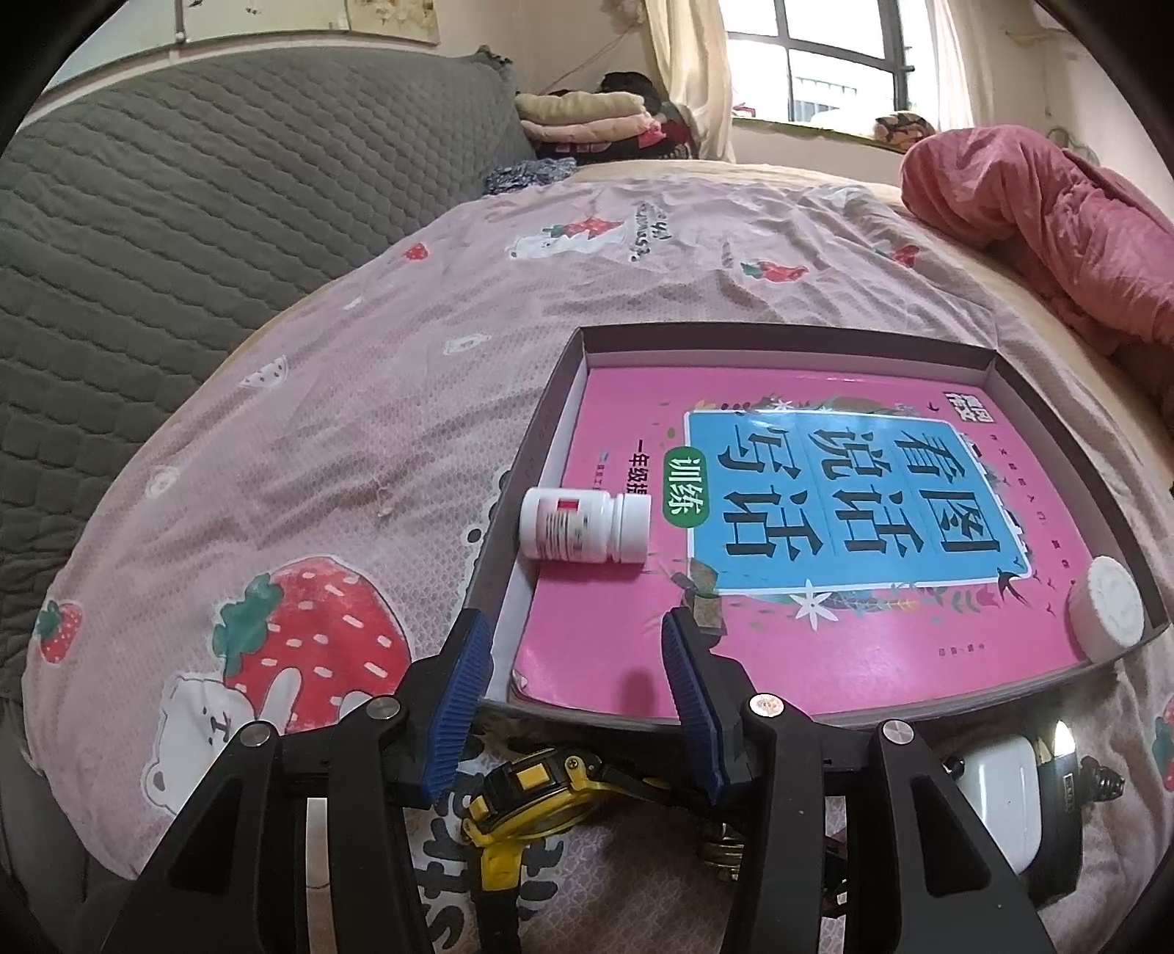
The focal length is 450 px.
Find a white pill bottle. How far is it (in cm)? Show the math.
Location: (583, 525)
Edge pixels: (519, 522), (649, 531)
Apparent size = √((649 − 519)² + (531 − 522)²) = 130 px
Physical size ≈ 4.6 cm
Distance = focal length × physical size ÷ apparent size = 450 × 4.6 ÷ 130 = 15.9 cm
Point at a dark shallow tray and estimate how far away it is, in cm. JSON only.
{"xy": [770, 338], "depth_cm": 24.8}
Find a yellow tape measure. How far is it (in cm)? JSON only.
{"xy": [538, 789], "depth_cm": 9.2}
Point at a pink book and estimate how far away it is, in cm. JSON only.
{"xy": [808, 660], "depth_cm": 13.2}
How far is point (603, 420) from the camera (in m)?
0.24
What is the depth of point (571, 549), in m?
0.16
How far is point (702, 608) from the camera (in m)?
0.15
